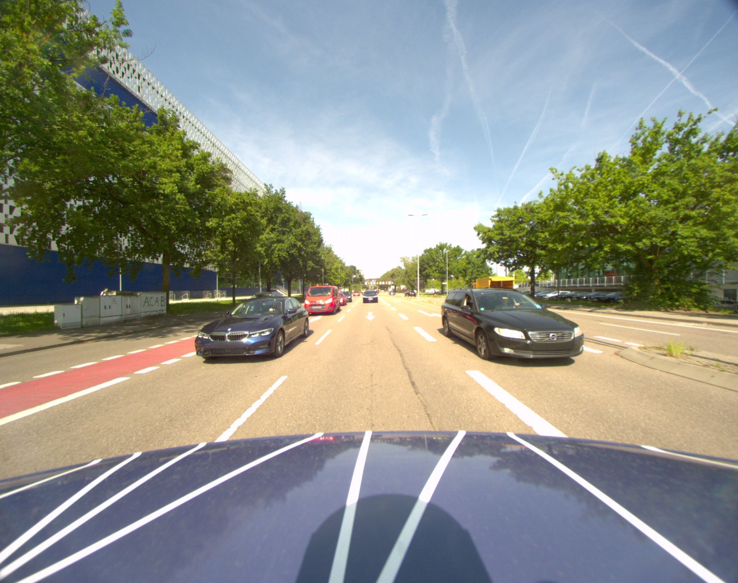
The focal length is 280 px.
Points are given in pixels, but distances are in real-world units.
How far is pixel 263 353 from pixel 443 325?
5.48 metres

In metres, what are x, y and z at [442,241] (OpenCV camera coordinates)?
(19.06, -13.12, 72.23)

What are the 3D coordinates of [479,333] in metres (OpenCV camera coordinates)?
(2.41, 0.91, 6.03)

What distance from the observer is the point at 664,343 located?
7.98 m

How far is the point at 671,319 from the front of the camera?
1398cm

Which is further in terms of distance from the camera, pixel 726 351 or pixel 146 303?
pixel 146 303

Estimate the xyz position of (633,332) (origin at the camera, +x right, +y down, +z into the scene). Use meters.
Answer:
(9.49, 1.48, 9.92)

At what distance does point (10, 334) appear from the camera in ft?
35.3

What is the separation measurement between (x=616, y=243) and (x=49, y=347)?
106ft

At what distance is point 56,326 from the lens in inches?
473

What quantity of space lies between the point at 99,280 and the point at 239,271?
13176 millimetres

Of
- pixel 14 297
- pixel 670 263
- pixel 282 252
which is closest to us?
pixel 670 263

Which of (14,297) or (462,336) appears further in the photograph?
(14,297)

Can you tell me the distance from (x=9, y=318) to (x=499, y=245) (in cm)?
3685

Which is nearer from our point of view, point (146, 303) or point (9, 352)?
point (9, 352)

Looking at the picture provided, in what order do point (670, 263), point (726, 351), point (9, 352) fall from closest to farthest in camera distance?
point (726, 351) < point (9, 352) < point (670, 263)

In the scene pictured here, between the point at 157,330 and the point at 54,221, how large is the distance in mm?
8218

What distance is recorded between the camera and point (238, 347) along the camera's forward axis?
233 inches

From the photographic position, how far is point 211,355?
5.87 meters

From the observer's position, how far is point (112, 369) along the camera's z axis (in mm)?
6493

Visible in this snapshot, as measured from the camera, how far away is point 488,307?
8.09 meters

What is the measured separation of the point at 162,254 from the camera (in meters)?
18.4

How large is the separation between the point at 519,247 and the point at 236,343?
29.8 meters
